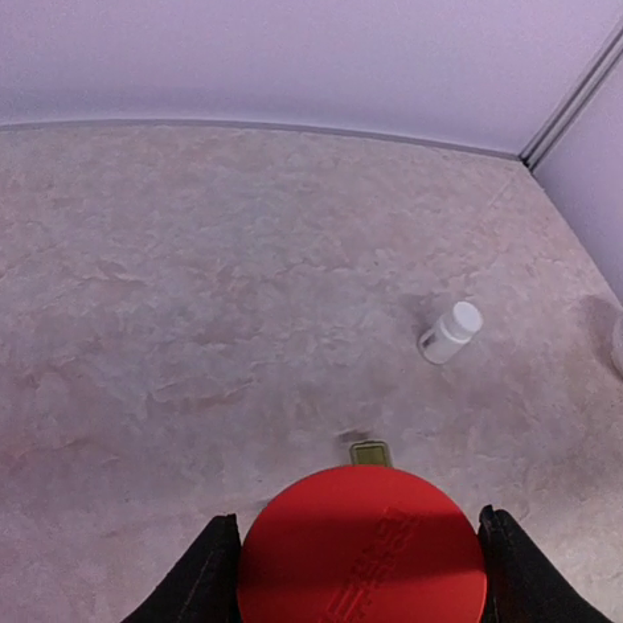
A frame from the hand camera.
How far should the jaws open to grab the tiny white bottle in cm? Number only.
3.1
